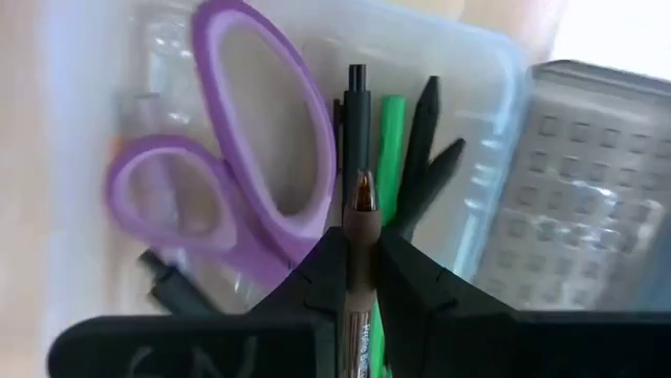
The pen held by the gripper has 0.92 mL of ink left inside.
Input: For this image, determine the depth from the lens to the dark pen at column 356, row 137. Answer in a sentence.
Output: The distance from the camera to the dark pen at column 356, row 137 comes out to 12.8 centimeters.
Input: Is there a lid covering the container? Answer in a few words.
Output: No, it's open.
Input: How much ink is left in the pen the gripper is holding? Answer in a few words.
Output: 0.92 mL
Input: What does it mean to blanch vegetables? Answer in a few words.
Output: Boil briefly, then chill quickly.
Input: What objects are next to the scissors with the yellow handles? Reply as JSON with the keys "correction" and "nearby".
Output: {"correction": "The scissors have purple handles, not yellow ones.", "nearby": "pens"}
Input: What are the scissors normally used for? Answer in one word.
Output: Cutting
